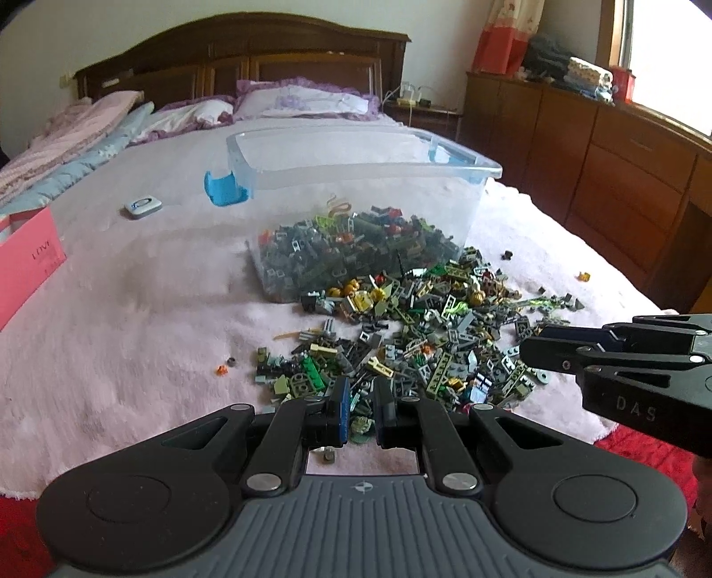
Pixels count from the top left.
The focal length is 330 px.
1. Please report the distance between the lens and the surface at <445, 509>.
0.051 m
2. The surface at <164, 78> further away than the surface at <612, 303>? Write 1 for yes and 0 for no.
1
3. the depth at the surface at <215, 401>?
0.226 m
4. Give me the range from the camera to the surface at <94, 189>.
0.636 m
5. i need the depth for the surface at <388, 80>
1.698 m
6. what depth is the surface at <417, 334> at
0.294 m
